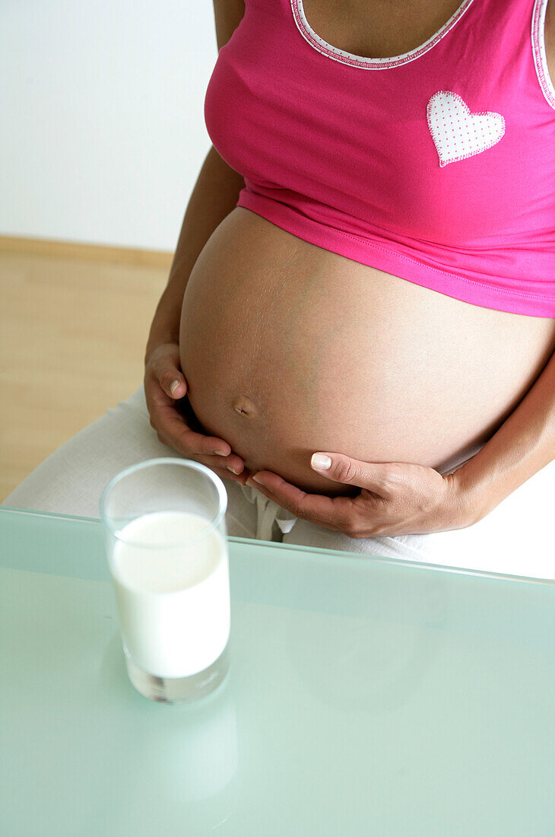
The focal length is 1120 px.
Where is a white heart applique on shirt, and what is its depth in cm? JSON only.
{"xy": [461, 127], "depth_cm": 73.5}
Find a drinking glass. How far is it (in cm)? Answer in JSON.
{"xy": [170, 576], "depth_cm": 59.1}
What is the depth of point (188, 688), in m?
0.643
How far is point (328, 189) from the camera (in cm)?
79.2
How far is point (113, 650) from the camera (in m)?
0.677
